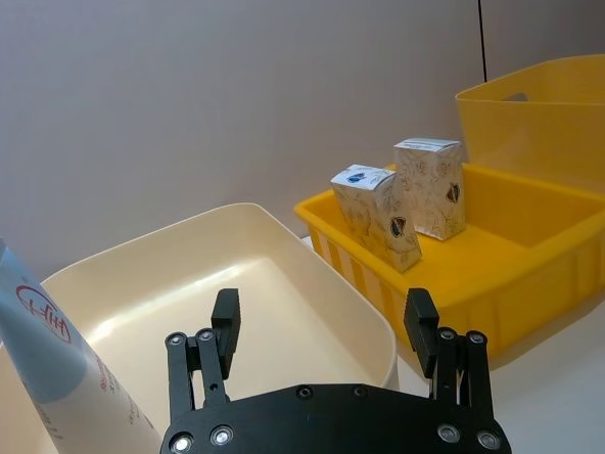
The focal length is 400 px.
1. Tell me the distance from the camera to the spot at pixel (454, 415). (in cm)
Around 11.5cm
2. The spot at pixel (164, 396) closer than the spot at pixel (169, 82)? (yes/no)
Yes
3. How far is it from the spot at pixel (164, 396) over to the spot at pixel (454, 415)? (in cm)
Around 28.2cm
